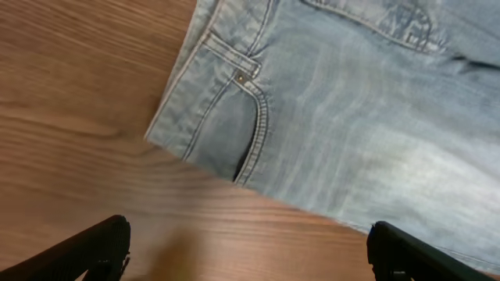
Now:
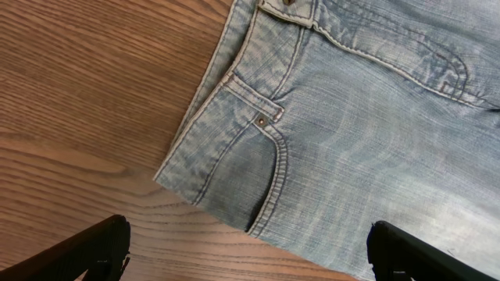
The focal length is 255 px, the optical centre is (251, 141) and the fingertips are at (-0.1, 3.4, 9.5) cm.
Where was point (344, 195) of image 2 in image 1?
[322, 145]
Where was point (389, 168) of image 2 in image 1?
[362, 118]
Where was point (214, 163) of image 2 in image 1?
[200, 119]
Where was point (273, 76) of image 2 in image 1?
[248, 33]
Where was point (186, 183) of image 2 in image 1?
[175, 139]
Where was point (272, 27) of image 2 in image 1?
out of view
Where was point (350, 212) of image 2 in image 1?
[328, 161]
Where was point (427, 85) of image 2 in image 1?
[394, 37]
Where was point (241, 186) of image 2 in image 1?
[226, 140]
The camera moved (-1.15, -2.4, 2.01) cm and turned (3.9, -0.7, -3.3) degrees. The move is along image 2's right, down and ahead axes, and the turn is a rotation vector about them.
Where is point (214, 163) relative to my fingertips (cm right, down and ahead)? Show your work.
Same point in image 1: (200, 119)
Lens distortion: small
Without the rotation = (200, 119) rotated by (-3.9, 0.7, 3.3) degrees = (204, 134)
Parallax in y = 134 − 163 = -29 px
Pixels from centre = 134 − 141 = -7 px
Depth = (focal length × move down − pixels from centre × move ahead) / parallax = (255 × (-2.4) − (-7) × 2.01) / (-29) = (-612 − (-14.07)) / (-29) = -597.93 / (-29) = 20.6 cm
Right of the camera = (x − centre x) × depth / focal length = (214 − 251) × 20.6 / 255 = -3.0 cm
Down from the camera = (y − centre y) × depth / focal length = (163 − 141) × 20.6 / 255 = 1.8 cm
Offset = (right, down, depth) − fingertips = (-3.0, 1.8, 20.6) − (-0.1, 3.4, 9.5) = (-2.9, -1.6, 11.1) cm
Between the fingers? no
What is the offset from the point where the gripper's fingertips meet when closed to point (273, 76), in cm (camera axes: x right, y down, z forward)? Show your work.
Same point in image 1: (248, 33)
Lens distortion: small
Without the rotation = (248, 33) rotated by (-3.9, 0.7, 3.3) degrees = (257, 53)
Parallax in y = 53 − 76 = -23 px
Pixels from centre = 53 − 141 = -88 px
Depth = (focal length × move down − pixels from centre × move ahead) / parallax = (255 × (-2.4) − (-88) × 2.01) / (-23) = (-612 − (-176.88)) / (-23) = -435.12 / (-23) = 18.9 cm
Right of the camera = (x − centre x) × depth / focal length = (273 − 251) × 18.9 / 255 = 1.6 cm
Down from the camera = (y − centre y) × depth / focal length = (76 − 141) × 18.9 / 255 = -4.8 cm
Offset = (right, down, depth) − fingertips = (1.6, -4.8, 18.9) − (-0.1, 3.4, 9.5) = (1.7, -8.2, 9.4) cm
Between the fingers? no
